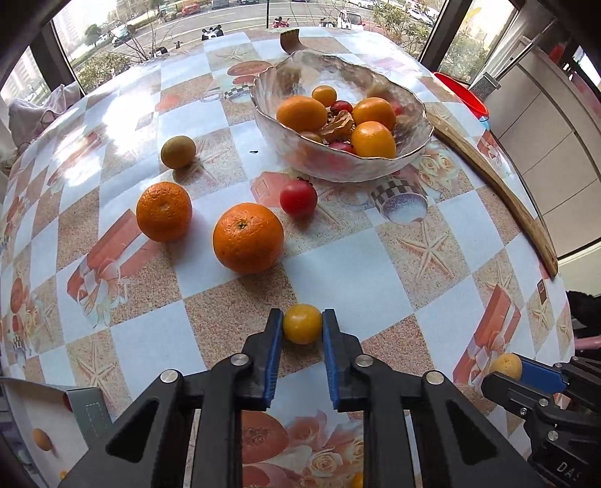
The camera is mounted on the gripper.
Depth comparison between the small yellow tomato at x=301, y=324 and the patterned table at x=376, y=259: which is farther?
The patterned table
please estimate depth for the big orange at x=247, y=237
Report lengths in metres.
About 0.109 m
Tell me how far into the scene the red tomato at x=297, y=197 sits, measured from the camera. Report lengths in metres.
About 0.133 m
Tell me the distance from the viewpoint to the smaller orange at x=163, y=210. Report lengths in metres.
About 0.113 m
Which of these two is further from the camera: the spot at pixel x=128, y=381, the greenish-brown fruit at x=177, y=151?
The greenish-brown fruit at x=177, y=151
How far back from the lens is the spot at pixel x=257, y=413? Report lengths in metres.
About 0.111 m
